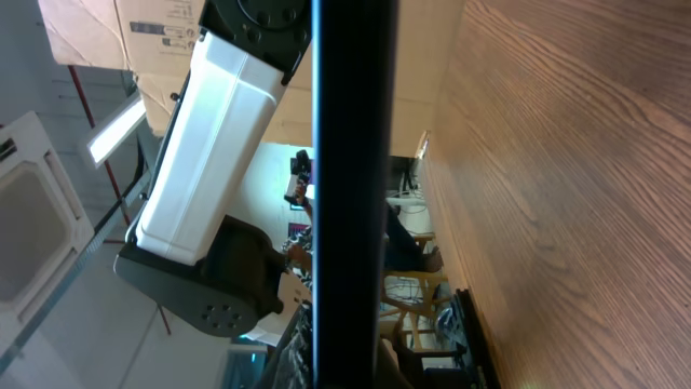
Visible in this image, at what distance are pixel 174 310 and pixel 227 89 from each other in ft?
0.647

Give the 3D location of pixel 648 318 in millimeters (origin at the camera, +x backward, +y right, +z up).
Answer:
(-249, 220, -90)

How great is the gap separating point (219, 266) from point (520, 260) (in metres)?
0.329

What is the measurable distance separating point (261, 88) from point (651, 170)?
28.4 centimetres

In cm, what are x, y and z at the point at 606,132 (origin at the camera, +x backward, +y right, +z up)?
(-29.9, 22.8, 5.2)

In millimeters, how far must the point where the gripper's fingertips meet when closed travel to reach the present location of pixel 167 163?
196

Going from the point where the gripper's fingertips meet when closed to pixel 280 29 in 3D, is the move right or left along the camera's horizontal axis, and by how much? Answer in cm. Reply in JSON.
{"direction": "left", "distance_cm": 3.4}

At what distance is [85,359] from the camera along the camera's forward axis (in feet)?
10.244

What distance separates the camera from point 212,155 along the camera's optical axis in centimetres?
23.6

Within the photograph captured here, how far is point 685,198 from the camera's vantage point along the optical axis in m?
0.232

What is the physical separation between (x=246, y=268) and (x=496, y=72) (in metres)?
0.431

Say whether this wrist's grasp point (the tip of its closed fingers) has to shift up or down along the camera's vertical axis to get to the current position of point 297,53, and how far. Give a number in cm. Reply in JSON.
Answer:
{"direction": "up", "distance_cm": 11.4}

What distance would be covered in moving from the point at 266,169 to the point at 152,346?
94.17 inches

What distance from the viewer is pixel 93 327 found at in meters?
3.243

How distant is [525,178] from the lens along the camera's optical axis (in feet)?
1.341

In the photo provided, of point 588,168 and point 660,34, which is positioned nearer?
point 660,34

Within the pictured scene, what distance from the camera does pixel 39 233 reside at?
2.059 meters

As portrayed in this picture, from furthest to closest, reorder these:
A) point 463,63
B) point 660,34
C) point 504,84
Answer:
point 463,63, point 504,84, point 660,34

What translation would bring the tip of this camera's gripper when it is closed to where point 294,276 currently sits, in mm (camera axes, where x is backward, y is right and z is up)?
(-273, -50, -52)

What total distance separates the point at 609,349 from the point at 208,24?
372 mm

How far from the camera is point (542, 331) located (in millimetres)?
356

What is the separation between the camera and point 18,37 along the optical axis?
2.479m

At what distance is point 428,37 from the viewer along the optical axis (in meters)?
0.697

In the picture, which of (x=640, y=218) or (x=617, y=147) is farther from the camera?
(x=617, y=147)

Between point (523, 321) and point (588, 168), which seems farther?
point (523, 321)

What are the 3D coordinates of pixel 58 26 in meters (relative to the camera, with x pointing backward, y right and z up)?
(-0.669, -0.546, 0.321)

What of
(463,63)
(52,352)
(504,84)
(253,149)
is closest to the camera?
(253,149)
